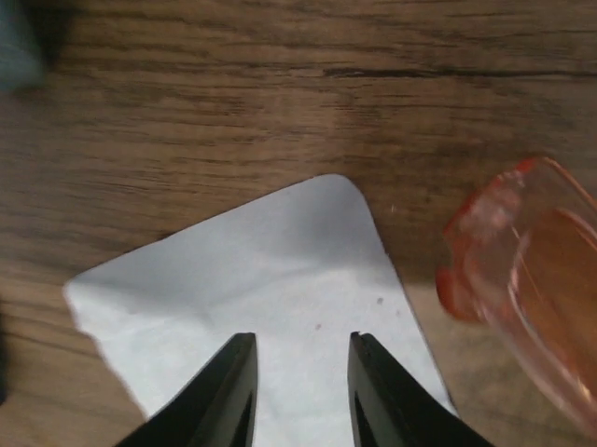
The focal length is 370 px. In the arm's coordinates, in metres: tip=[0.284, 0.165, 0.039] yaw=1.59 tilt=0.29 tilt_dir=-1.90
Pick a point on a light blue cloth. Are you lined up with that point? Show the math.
Light blue cloth: at (21, 65)
Going straight down, the gripper lands at: (324, 300)
Offset right in the picture ≈ -0.095 m
Offset up in the picture ≈ 0.074 m
Picture right, in the arm's axes = (cos(yaw), sin(yaw)) = (cos(1.59), sin(1.59)) = (-0.019, 1.000)
Picture up, in the arm's axes = (-sin(yaw), cos(yaw)) = (-1.000, -0.019)
Move = offset right * picture right + offset up * picture up = -0.095 * (-0.019, 1.000) + 0.074 * (-1.000, -0.019) = (-0.072, -0.096) m
New position = tip + move = (0.284, 0.165) + (-0.072, -0.096) = (0.212, 0.069) m
Length of the move = sqrt((-0.072)^2 + (-0.096)^2) = 0.120 m
Lined up (within 0.02 m)? 0.120 >= 0.02, so no
